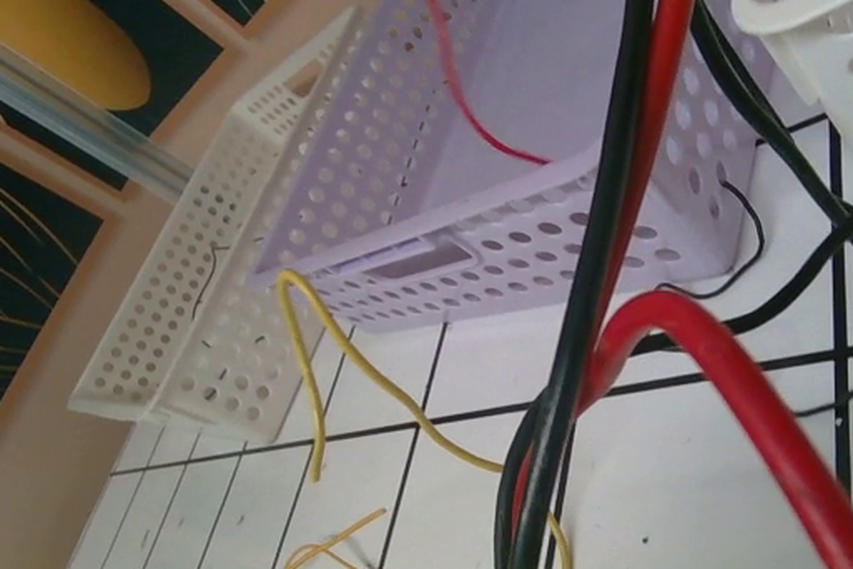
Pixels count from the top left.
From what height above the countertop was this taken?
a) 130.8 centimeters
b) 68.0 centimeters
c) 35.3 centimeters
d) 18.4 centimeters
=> d)
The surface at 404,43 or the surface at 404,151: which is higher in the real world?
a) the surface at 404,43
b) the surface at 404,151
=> a)
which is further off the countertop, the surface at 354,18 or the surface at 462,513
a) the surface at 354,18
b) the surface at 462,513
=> a)
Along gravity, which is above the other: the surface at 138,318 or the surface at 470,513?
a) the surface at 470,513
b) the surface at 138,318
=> b)
